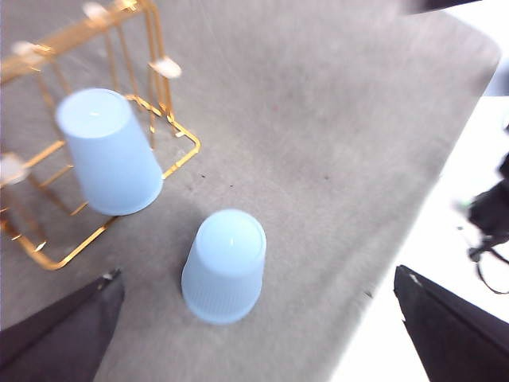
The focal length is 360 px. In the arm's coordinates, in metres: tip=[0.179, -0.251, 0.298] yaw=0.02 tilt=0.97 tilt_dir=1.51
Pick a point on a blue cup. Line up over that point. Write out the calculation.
Blue cup: at (119, 174)
Spot straight below the gripper: below the image
Error right in the image ≈ -0.114 m
Error up in the image ≈ 0.158 m
Image right, in the arm's axes = (cos(yaw), sin(yaw)) = (cos(0.02), sin(0.02)) = (1.000, 0.020)
Image up, in the arm's axes = (-sin(yaw), cos(yaw)) = (-0.020, 1.000)
Move = error right · image right + error up · image up = -0.114 · (1.000, 0.020) + 0.158 · (-0.020, 1.000) = (-0.117, 0.156) m
Target = tip + move = (0.179, -0.251) + (-0.117, 0.156) = (0.062, -0.095) m
Distance to move = √((-0.117)² + 0.156²) = 0.195 m
Lined up to begin with (within 0.02 m)? 0.195 ≥ 0.02, so no
